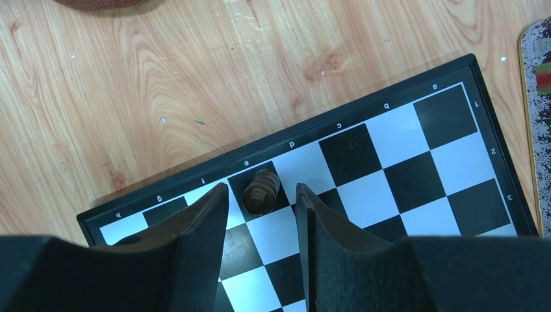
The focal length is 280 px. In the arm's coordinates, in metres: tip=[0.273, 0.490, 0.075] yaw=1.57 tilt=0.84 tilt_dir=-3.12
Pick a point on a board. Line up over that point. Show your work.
Board: pixel (400, 158)
Where the gripper would land: (261, 191)
Offset right in the image ≈ 0.086 m
Offset up in the image ≈ 0.015 m
Image right, in the arm's axes = (cos(yaw), sin(yaw)) = (cos(1.57), sin(1.57)) = (0.001, 1.000)
Image up, in the arm's axes = (-sin(yaw), cos(yaw)) = (-1.000, 0.001)
Move = offset right × image right + offset up × image up = 0.086 × (0.001, 1.000) + 0.015 × (-1.000, 0.001) = (-0.015, 0.086) m
New position = tip + move = (0.273, 0.490) + (-0.015, 0.086) = (0.258, 0.576) m
Length of the move = √((-0.015)² + 0.086²) = 0.087 m
Lined up to begin with (within 0.02 m)? 0.087 ≥ 0.02, so no
